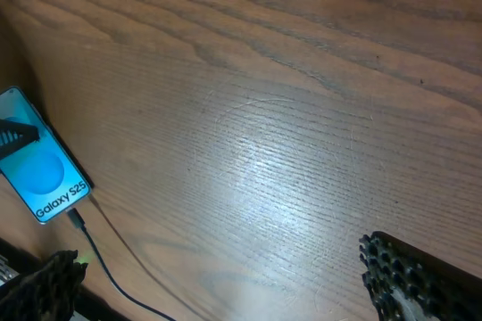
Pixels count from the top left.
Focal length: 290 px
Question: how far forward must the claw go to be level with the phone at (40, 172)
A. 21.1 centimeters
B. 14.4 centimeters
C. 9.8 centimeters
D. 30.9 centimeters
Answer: A. 21.1 centimeters

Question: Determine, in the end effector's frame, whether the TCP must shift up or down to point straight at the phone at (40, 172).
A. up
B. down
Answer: B. down

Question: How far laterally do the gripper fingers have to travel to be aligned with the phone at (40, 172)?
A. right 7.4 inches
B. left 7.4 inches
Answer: B. left 7.4 inches

